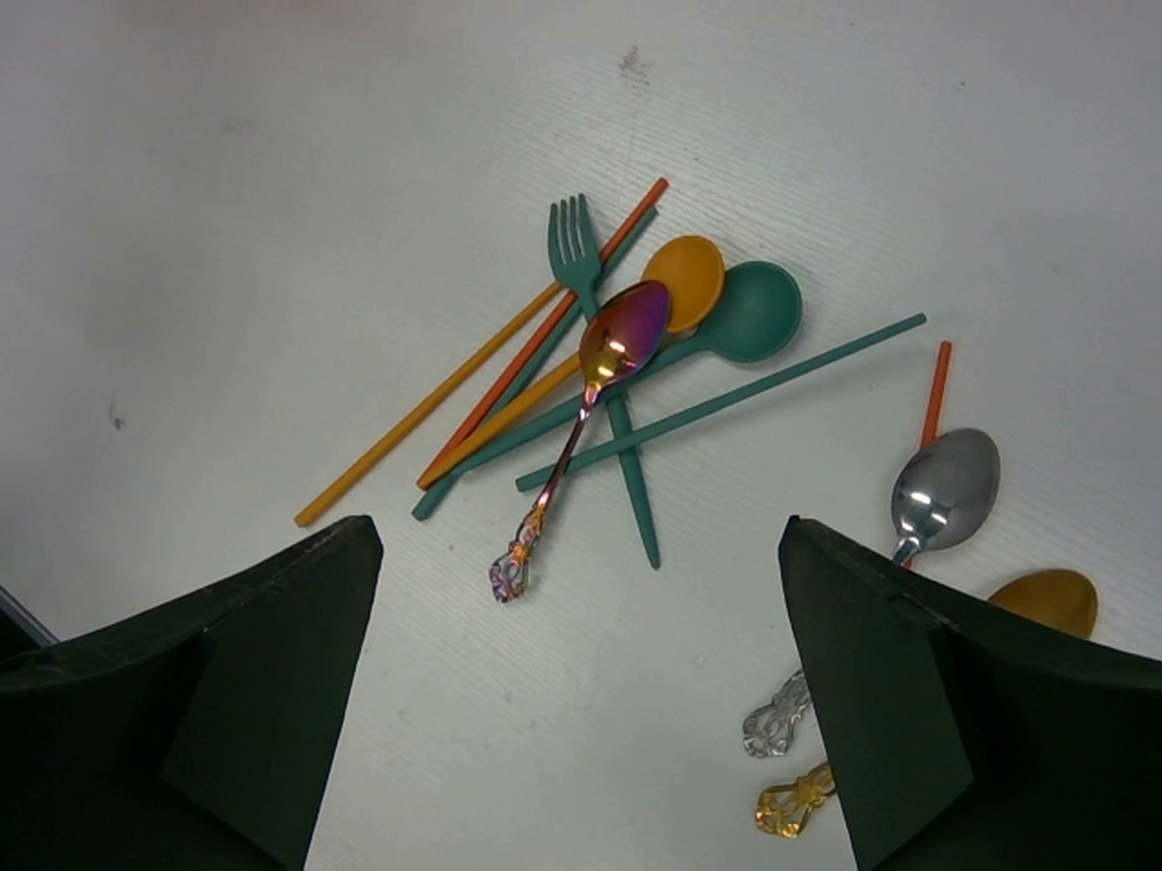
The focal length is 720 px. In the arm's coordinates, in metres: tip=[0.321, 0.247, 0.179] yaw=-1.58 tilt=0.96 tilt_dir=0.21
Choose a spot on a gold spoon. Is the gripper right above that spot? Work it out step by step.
Gold spoon: pixel (1044, 596)
Where the gripper would land: (699, 504)
Error right in the image ≈ 0.130 m
Error up in the image ≈ -0.033 m
Image right, in the arm's axes = (cos(yaw), sin(yaw)) = (cos(-1.58), sin(-1.58)) = (-0.009, -1.000)
Image up, in the arm's axes = (-sin(yaw), cos(yaw)) = (1.000, -0.009)
Move = error right × image right + error up × image up = 0.130 × (-0.009, -1.000) + (-0.033) × (1.000, -0.009) = (-0.034, -0.130) m
New position = tip + move = (0.321, 0.247) + (-0.034, -0.130) = (0.287, 0.117) m
Distance to move = √((-0.034)² + (-0.130)²) = 0.134 m
Lined up (within 0.02 m)? 0.134 ≥ 0.02, so no
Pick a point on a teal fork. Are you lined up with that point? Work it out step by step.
Teal fork: pixel (580, 244)
Where the gripper would land: (699, 504)
Error right in the image ≈ -0.051 m
Error up in the image ≈ 0.120 m
Image right, in the arm's axes = (cos(yaw), sin(yaw)) = (cos(-1.58), sin(-1.58)) = (-0.009, -1.000)
Image up, in the arm's axes = (-sin(yaw), cos(yaw)) = (1.000, -0.009)
Move = error right × image right + error up × image up = -0.051 × (-0.009, -1.000) + 0.120 × (1.000, -0.009) = (0.120, 0.050) m
New position = tip + move = (0.321, 0.247) + (0.120, 0.050) = (0.441, 0.297) m
Distance to move = √(0.120² + 0.050²) = 0.130 m
Lined up (within 0.02 m)? 0.130 ≥ 0.02, so no
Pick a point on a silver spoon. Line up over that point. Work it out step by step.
Silver spoon: pixel (945, 487)
Where the gripper would land: (699, 504)
Error right in the image ≈ 0.097 m
Error up in the image ≈ 0.008 m
Image right, in the arm's axes = (cos(yaw), sin(yaw)) = (cos(-1.58), sin(-1.58)) = (-0.009, -1.000)
Image up, in the arm's axes = (-sin(yaw), cos(yaw)) = (1.000, -0.009)
Move = error right × image right + error up × image up = 0.097 × (-0.009, -1.000) + 0.008 × (1.000, -0.009) = (0.007, -0.097) m
New position = tip + move = (0.321, 0.247) + (0.007, -0.097) = (0.328, 0.150) m
Distance to move = √(0.007² + (-0.097)²) = 0.097 m
Lined up already (within 0.02 m)? 0.097 ≥ 0.02, so no
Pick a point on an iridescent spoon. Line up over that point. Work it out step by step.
Iridescent spoon: pixel (623, 325)
Where the gripper would land: (699, 504)
Error right in the image ≈ -0.029 m
Error up in the image ≈ 0.078 m
Image right, in the arm's axes = (cos(yaw), sin(yaw)) = (cos(-1.58), sin(-1.58)) = (-0.009, -1.000)
Image up, in the arm's axes = (-sin(yaw), cos(yaw)) = (1.000, -0.009)
Move = error right × image right + error up × image up = -0.029 × (-0.009, -1.000) + 0.078 × (1.000, -0.009) = (0.078, 0.028) m
New position = tip + move = (0.321, 0.247) + (0.078, 0.028) = (0.399, 0.275) m
Distance to move = √(0.078² + 0.028²) = 0.083 m
Lined up already (within 0.02 m)? 0.083 ≥ 0.02, so no
